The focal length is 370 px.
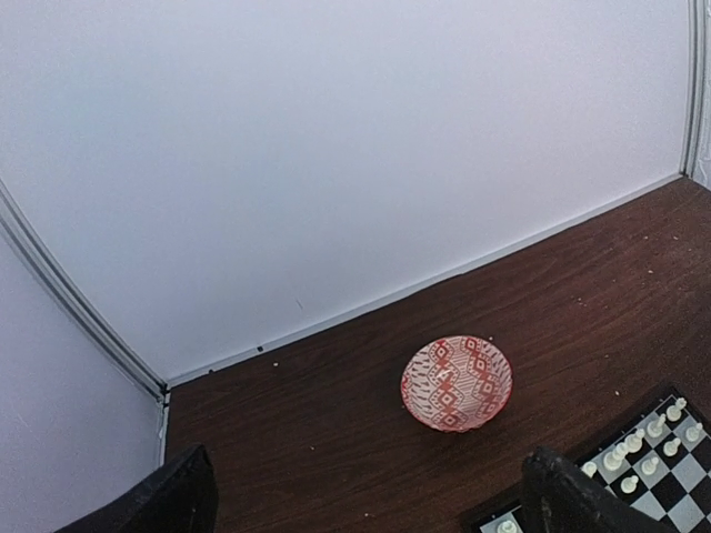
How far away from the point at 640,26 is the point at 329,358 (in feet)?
2.49

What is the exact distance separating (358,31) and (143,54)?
250mm

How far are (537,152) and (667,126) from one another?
364 millimetres

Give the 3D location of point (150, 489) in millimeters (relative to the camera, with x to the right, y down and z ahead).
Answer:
(-48, 48, 65)

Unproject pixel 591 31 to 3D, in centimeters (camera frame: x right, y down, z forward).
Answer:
(34.7, -37.7, 41.6)

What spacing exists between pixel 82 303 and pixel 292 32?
0.48 metres

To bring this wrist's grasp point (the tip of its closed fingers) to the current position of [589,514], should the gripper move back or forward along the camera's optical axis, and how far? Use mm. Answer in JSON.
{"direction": "back", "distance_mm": 35}

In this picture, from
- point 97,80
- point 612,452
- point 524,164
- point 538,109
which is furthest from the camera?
point 524,164

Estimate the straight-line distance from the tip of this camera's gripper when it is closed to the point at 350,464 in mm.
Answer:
338

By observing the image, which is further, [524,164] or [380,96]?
[524,164]

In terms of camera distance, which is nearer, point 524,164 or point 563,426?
point 563,426

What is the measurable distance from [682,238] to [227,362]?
0.80m

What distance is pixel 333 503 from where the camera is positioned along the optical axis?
1.172 ft

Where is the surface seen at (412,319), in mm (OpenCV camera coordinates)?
(68, 60, 534)

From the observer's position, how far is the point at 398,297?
579 mm

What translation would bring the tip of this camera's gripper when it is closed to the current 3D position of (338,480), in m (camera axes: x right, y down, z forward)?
(-0.031, 0.175, 0.285)

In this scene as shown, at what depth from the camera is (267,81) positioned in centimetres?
38.1

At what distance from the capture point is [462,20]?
0.39 metres

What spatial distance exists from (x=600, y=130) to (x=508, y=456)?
1.761 ft

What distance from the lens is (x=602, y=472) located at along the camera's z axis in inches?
10.99

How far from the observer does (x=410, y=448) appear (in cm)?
38.7

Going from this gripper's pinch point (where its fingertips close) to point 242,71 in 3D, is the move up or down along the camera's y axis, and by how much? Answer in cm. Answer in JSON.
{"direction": "up", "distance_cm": 28.8}

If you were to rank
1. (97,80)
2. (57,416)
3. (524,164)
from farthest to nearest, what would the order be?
1. (524,164)
2. (57,416)
3. (97,80)

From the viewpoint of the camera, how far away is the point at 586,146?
1.741 ft

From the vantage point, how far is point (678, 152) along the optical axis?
0.59m

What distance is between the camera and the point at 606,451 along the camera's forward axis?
293 mm

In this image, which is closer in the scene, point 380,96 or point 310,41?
point 310,41
